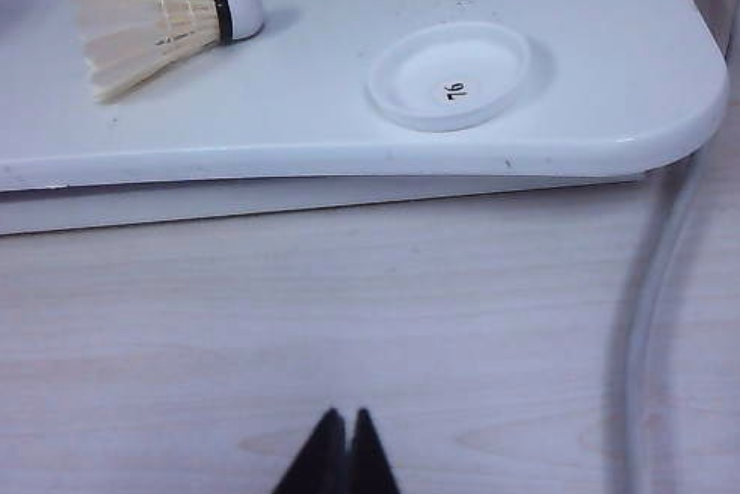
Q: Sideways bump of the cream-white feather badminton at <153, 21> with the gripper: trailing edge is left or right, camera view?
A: right
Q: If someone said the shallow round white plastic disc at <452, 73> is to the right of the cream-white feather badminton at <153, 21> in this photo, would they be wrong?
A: no
